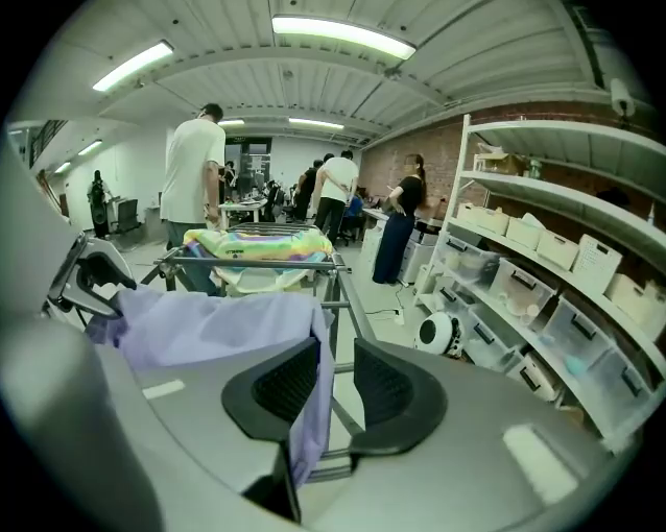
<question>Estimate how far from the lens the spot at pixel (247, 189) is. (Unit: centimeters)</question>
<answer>Maybe 259.2 centimeters.</answer>
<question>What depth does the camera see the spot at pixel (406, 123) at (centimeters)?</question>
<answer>I'd estimate 229.4 centimeters.</answer>
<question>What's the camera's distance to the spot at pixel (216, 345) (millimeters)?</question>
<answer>162 millimeters from the camera.</answer>
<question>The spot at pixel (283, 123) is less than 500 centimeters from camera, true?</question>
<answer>yes</answer>
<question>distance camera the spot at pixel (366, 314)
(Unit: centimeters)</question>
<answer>The camera is 147.3 centimeters from the spot at pixel (366, 314).</answer>
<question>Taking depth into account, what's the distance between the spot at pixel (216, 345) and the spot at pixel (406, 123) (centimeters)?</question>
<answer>Close to 399.2 centimeters.</answer>
